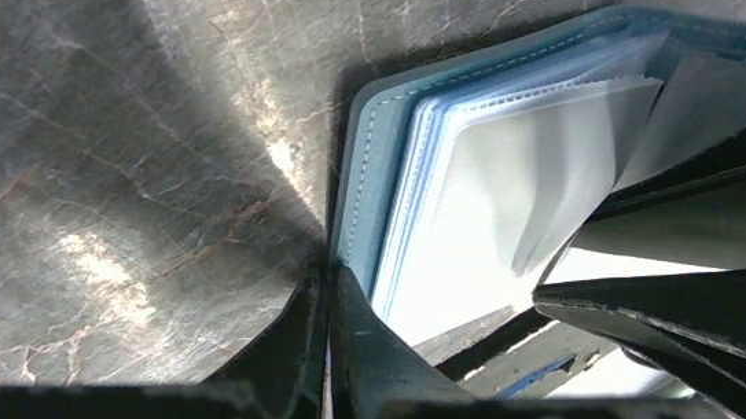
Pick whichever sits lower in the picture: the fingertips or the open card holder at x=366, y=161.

The fingertips.

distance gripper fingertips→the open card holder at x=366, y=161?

4.0 cm.

